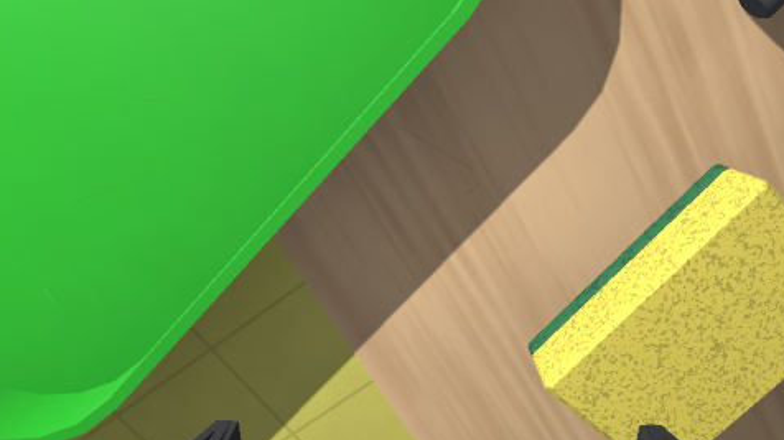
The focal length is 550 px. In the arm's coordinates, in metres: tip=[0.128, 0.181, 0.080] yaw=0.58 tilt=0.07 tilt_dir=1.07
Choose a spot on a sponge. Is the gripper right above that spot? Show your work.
Sponge: pixel (699, 315)
Spot straight below the gripper: (424, 285)
Gap right in the image ~ 0.080 m
Gap up in the image ~ 0.000 m
Image right, in the arm's axes = (cos(yaw), sin(yaw)) = (cos(0.58), sin(0.58)) = (0.836, 0.548)
Image up, in the arm's axes = (-sin(yaw), cos(yaw)) = (-0.548, 0.836)
Move = gap right * image right + gap up * image up = 0.080 * (0.836, 0.548) + 0.000 * (-0.548, 0.836) = (0.067, 0.044) m
New position = tip + move = (0.128, 0.181) + (0.067, 0.044) = (0.195, 0.225) m
Length of the move = sqrt(0.067**2 + 0.044**2) = 0.080 m
Lined up (within 0.02 m)? 0.080 >= 0.02, so no
